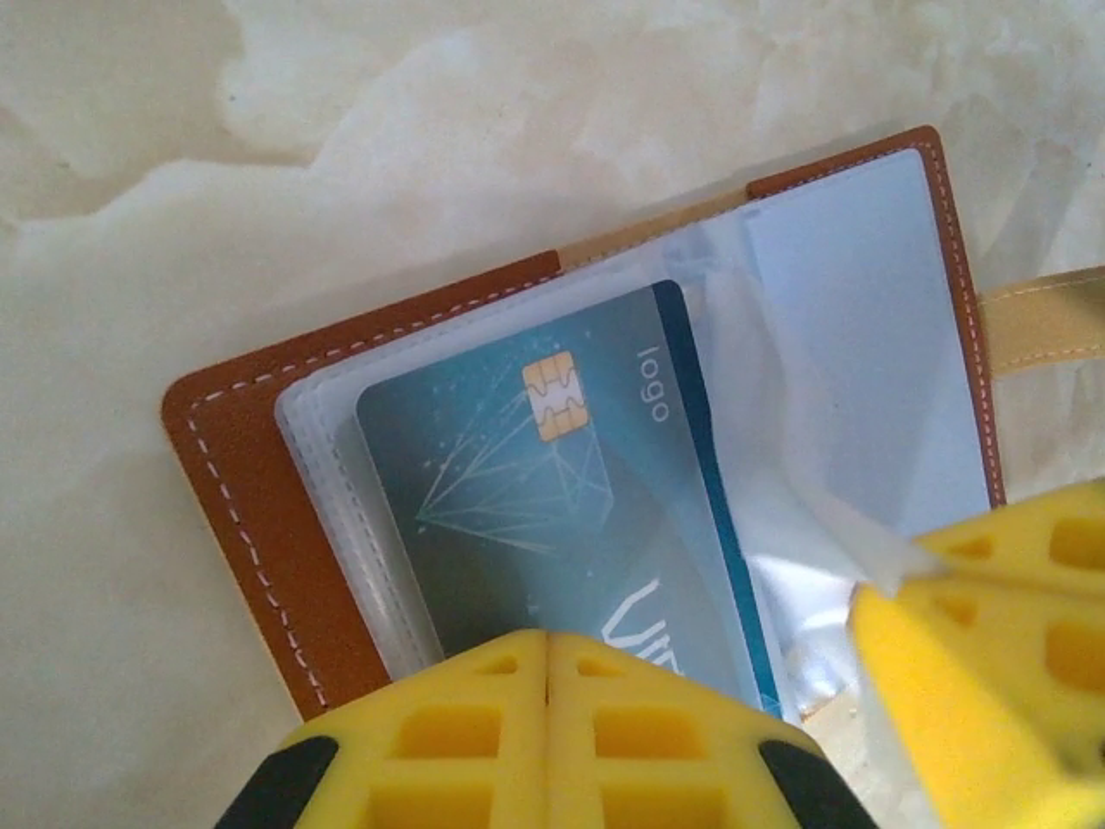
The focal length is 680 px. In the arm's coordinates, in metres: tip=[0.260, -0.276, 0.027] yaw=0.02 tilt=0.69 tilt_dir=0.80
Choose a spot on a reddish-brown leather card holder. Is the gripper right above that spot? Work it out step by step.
Reddish-brown leather card holder: pixel (259, 518)
Where the gripper would land: (500, 639)
Error right in the picture ≈ -0.036 m
Error up in the picture ≈ 0.022 m
Picture right, in the arm's axes = (cos(yaw), sin(yaw)) = (cos(0.02), sin(0.02)) = (1.000, 0.020)
Picture up, in the arm's axes = (-sin(yaw), cos(yaw)) = (-0.020, 1.000)
Move = error right × picture right + error up × picture up = -0.036 × (1.000, 0.020) + 0.022 × (-0.020, 1.000) = (-0.036, 0.021) m
New position = tip + move = (0.260, -0.276) + (-0.036, 0.021) = (0.224, -0.255) m
Distance to move = √((-0.036)² + 0.021²) = 0.042 m
Lined up (within 0.02 m)? 0.042 ≥ 0.02, so no
